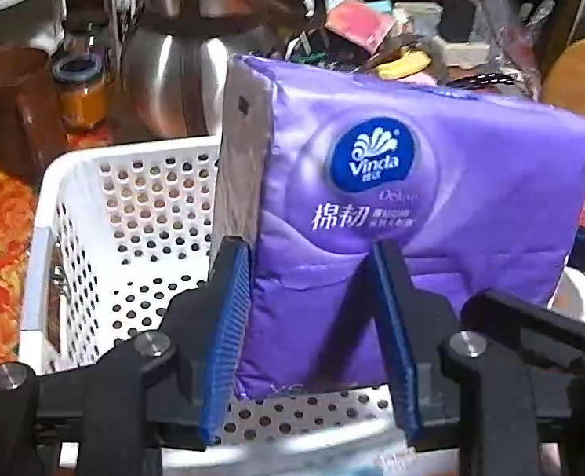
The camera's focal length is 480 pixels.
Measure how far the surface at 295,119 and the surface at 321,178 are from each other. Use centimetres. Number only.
1.6
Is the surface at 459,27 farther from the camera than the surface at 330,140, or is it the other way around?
surface at 459,27
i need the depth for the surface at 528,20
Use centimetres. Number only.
79.7
